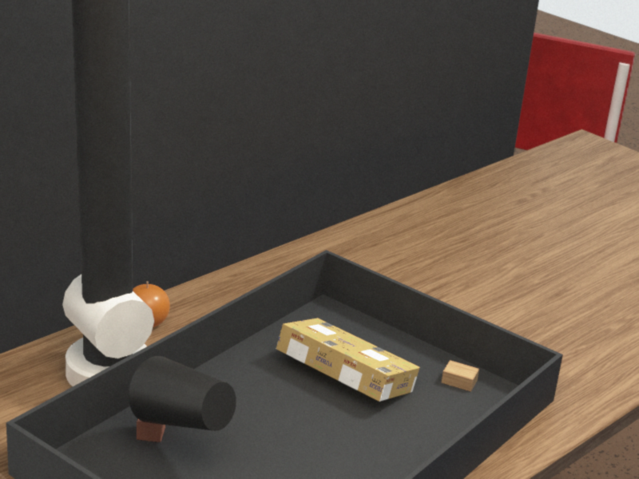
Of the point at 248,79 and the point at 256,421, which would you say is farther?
the point at 248,79

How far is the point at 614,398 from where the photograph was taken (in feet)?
5.598

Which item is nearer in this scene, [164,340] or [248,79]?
[164,340]

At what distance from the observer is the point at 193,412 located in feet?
4.701

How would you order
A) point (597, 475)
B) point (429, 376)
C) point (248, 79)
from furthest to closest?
point (597, 475)
point (248, 79)
point (429, 376)

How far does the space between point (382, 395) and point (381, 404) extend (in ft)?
0.141

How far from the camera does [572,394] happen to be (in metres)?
1.707

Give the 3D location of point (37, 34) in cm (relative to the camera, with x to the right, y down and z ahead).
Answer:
(-39.1, -28.4, 172.7)

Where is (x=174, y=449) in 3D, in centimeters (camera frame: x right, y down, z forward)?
(-17.8, 25.8, 152.8)

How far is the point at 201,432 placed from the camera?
1.563 meters

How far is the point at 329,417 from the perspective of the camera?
1613 mm

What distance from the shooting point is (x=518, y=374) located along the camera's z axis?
1.705 meters

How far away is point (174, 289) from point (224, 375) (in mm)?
241

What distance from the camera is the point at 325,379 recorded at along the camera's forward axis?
5.537 ft

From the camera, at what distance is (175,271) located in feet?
6.921

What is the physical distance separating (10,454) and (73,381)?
187 millimetres

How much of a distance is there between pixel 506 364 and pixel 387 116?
77.4cm

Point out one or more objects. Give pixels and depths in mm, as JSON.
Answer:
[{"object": "block", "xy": [460, 375], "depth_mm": 1684}, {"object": "box", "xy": [347, 358], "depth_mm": 1633}]
